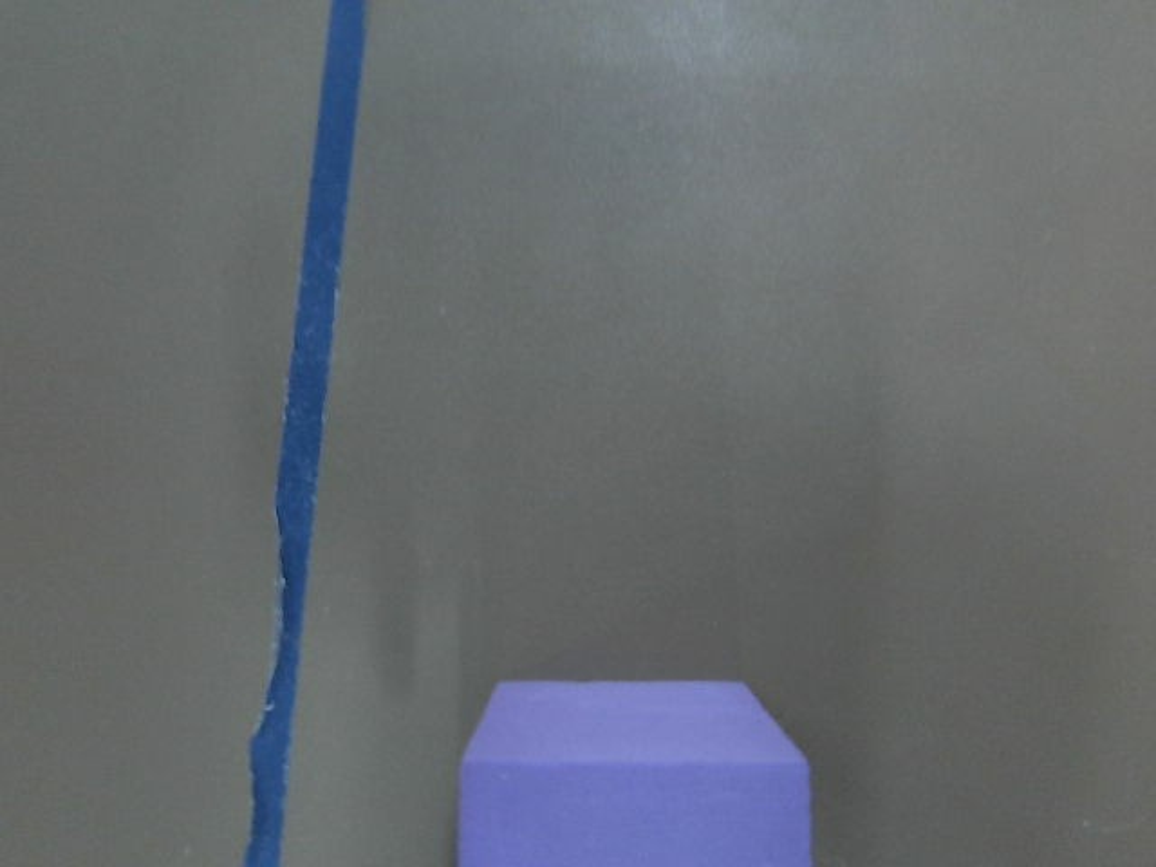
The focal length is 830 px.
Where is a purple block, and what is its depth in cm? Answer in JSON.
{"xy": [633, 775], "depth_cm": 13.6}
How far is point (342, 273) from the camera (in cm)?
21.3
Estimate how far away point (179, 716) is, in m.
0.204
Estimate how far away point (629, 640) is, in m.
0.206
